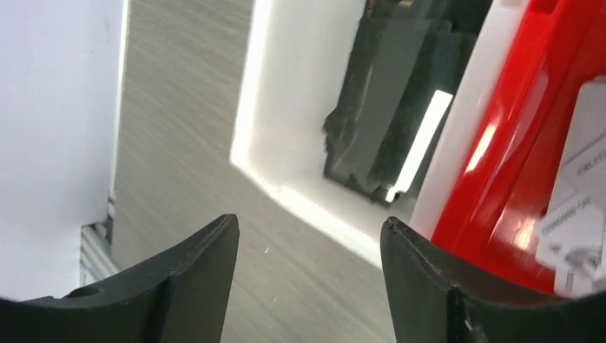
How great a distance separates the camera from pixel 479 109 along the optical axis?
0.413 feet

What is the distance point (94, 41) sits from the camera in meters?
0.489

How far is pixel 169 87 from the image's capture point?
1.254 feet

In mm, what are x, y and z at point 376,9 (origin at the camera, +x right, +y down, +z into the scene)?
(41, -91, 210)

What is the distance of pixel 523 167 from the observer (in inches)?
7.22

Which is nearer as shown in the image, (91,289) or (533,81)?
(91,289)

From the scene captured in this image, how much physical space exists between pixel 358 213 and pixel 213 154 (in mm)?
181

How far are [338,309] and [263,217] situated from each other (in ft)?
0.322

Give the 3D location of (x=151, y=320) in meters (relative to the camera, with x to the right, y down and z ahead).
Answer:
(-0.029, 0.029, 0.072)

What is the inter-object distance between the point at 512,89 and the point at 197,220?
0.334m

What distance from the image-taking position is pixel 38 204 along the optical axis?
54.3 cm

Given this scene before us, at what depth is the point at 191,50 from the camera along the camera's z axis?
35.0cm

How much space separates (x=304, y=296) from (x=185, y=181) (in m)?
0.176

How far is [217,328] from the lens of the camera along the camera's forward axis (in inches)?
4.70

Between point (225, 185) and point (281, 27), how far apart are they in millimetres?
193

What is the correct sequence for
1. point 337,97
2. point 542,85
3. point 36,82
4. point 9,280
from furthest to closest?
point 9,280 > point 36,82 > point 337,97 > point 542,85

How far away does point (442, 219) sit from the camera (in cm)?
14.2

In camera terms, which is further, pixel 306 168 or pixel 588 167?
pixel 306 168

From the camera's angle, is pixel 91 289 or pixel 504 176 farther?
pixel 504 176

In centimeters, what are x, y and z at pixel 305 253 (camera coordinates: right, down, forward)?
(0.2, 6.5, 30.0)

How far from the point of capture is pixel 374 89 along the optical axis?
216mm

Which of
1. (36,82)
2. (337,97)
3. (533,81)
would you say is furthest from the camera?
(36,82)

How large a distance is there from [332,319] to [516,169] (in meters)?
0.181
